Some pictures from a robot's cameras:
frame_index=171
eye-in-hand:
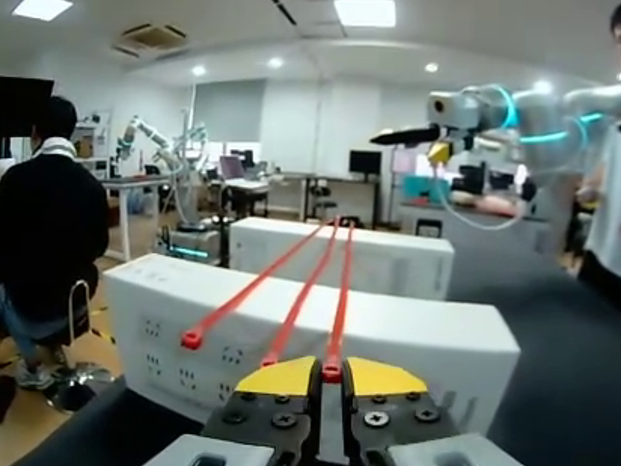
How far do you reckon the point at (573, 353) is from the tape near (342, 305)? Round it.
0.3 m

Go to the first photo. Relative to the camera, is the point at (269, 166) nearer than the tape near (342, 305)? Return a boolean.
False

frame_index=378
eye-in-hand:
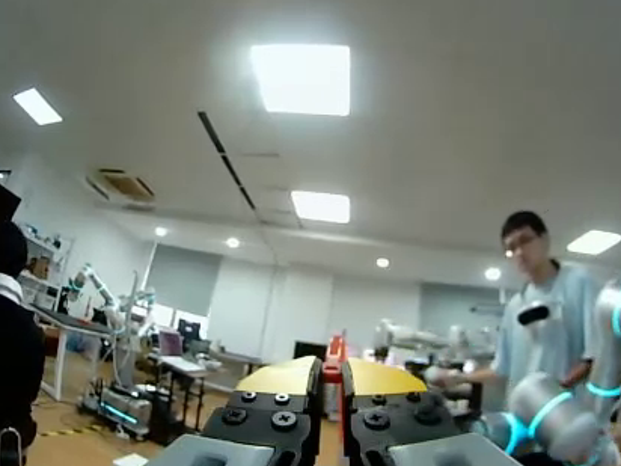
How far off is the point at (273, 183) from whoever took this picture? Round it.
3.2 m

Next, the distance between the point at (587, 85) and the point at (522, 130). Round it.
0.6 m

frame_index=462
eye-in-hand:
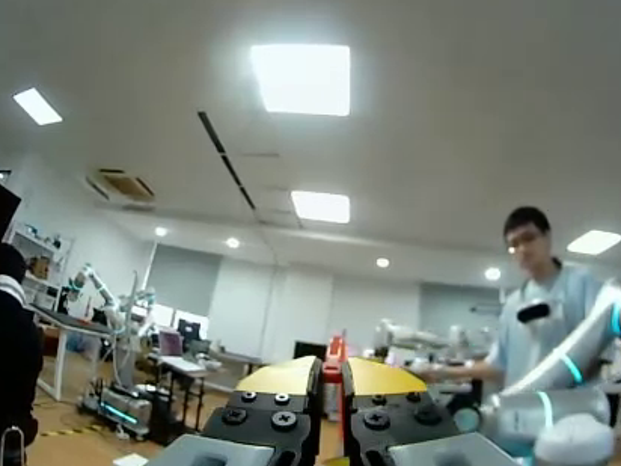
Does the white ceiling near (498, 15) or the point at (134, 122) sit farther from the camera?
The point at (134, 122)

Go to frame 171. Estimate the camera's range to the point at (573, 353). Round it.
0.3 m

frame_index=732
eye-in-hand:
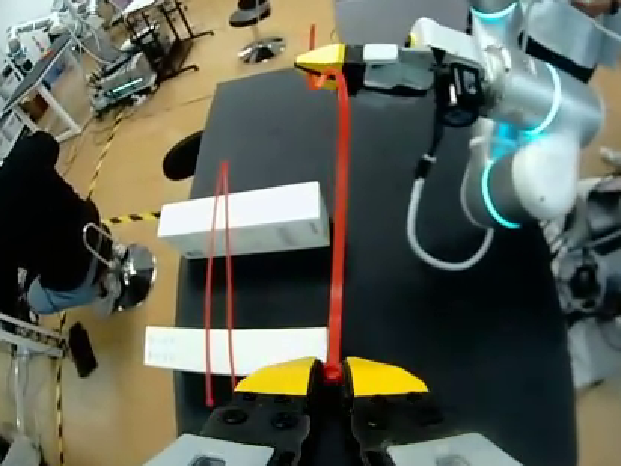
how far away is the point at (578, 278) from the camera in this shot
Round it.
0.9 m

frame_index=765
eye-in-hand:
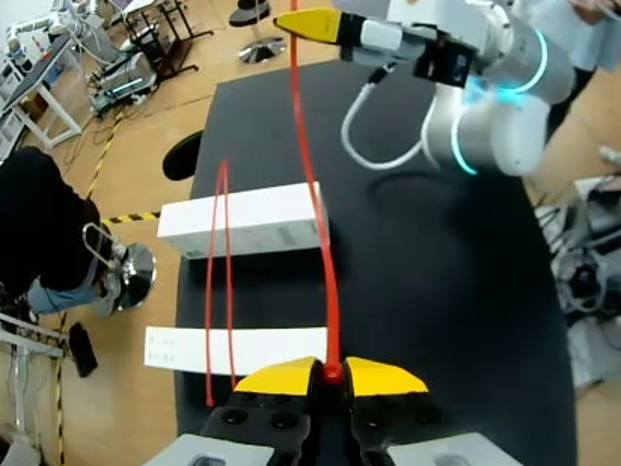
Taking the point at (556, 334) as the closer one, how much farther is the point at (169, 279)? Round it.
1.1 m

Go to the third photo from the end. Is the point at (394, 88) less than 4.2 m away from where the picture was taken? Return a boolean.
True

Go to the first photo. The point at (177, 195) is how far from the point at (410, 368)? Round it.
2.9 m

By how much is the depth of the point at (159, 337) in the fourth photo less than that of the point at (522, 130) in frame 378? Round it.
1.4 m

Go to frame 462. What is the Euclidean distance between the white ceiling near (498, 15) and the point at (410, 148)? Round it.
1.3 m

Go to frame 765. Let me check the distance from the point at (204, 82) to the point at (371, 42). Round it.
2.4 m

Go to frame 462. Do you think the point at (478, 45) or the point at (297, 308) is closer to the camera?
The point at (478, 45)

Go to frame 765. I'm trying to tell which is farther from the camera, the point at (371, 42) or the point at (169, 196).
The point at (169, 196)

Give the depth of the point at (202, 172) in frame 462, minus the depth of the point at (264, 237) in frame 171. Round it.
2.8 m

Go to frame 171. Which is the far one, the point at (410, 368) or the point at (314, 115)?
The point at (314, 115)

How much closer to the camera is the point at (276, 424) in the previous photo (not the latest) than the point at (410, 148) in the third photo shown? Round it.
2.3 m

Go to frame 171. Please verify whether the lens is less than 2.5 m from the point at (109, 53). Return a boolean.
False

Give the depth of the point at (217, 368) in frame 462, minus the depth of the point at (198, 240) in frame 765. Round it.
2.1 m

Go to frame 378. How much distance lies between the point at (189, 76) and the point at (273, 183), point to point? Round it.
1.5 m

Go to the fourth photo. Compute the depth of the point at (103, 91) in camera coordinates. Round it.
2.2 m

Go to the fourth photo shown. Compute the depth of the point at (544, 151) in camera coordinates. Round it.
0.3 m

